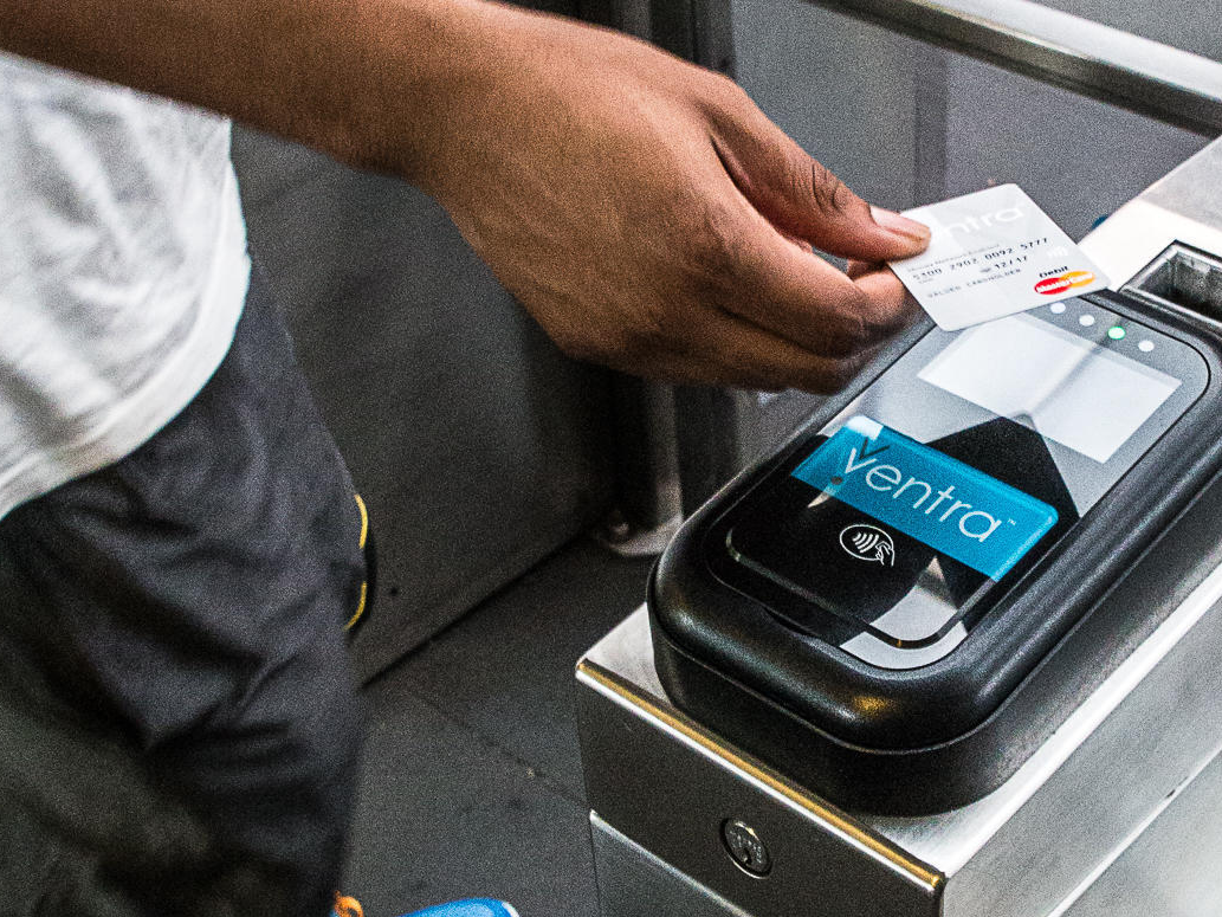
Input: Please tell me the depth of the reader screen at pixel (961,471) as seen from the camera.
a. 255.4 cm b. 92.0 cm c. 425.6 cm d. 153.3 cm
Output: b.
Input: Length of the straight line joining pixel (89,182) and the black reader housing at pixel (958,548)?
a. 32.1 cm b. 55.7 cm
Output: b.
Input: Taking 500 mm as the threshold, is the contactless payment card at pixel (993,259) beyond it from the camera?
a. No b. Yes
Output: b.
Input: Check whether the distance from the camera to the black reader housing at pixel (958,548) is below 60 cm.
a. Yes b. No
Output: b.
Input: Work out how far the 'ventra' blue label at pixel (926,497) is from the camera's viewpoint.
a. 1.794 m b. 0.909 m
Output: b.
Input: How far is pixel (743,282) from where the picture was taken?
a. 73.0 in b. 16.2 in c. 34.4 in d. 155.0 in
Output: c.
